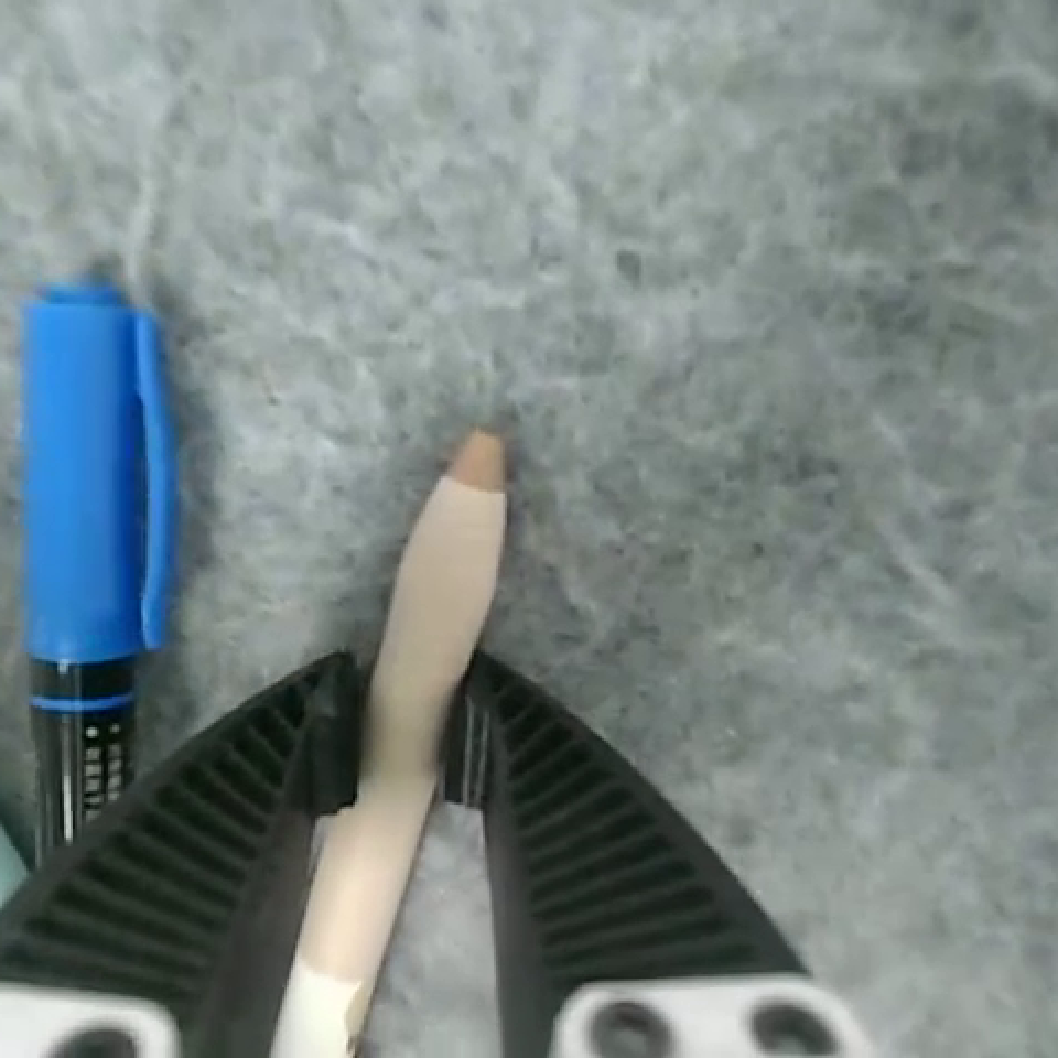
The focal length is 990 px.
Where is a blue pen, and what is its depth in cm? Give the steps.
Location: (100, 441)
Edge pixels: (24, 571), (172, 569)
Size in pixels = √((172 - 24)² + (571 - 569)²) = 148 px
True size ≈ 1.7 cm
Depth = focal length · true size / size in pixels = 990 · 1.7 / 148 = 11.4 cm
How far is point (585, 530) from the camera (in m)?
0.12
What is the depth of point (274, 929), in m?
0.10
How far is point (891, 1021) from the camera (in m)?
0.13
